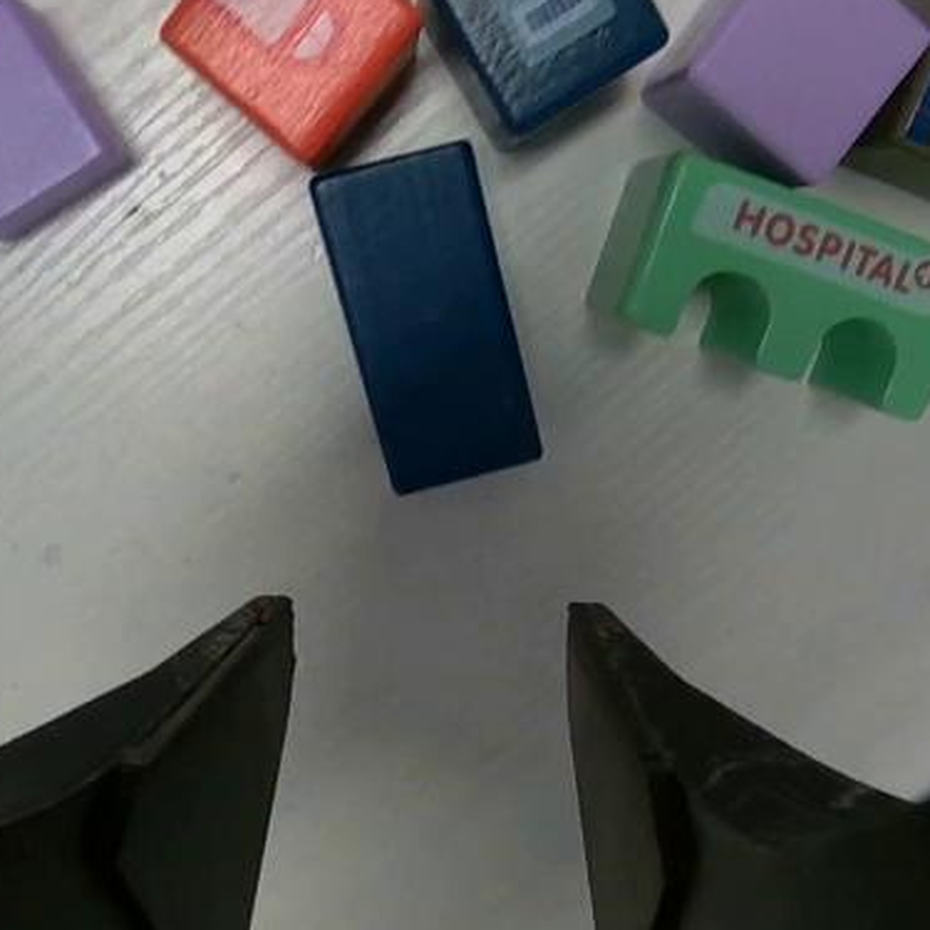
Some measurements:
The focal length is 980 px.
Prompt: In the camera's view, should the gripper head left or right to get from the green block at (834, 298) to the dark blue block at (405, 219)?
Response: left

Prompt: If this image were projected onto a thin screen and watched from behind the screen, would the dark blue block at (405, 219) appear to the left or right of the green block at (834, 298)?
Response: right

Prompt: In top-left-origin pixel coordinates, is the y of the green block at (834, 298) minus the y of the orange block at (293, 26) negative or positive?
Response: positive

